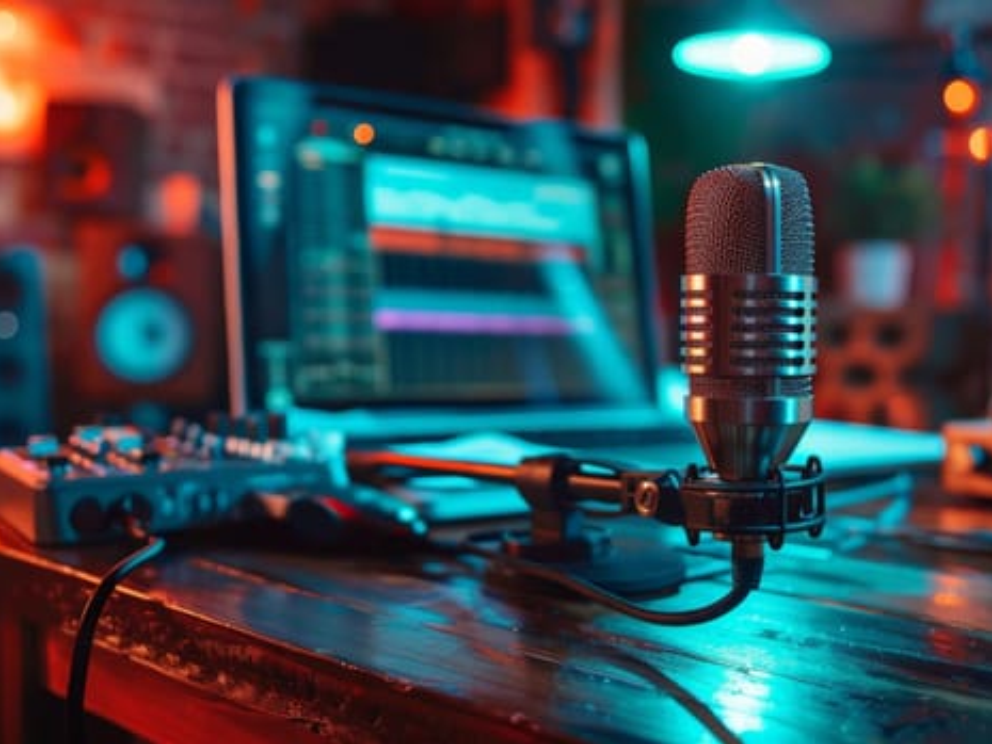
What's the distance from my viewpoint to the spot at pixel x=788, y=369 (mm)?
I'd estimate 788 millimeters.

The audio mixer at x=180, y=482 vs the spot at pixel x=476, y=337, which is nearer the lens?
It looks like the audio mixer at x=180, y=482 is nearer.

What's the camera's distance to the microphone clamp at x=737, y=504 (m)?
Approximately 0.784 meters.

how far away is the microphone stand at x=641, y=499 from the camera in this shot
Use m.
Roughly 0.833 meters from the viewpoint.

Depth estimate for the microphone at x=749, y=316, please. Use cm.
Its depth is about 77.7 centimeters.

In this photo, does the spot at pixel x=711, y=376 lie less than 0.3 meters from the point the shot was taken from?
No

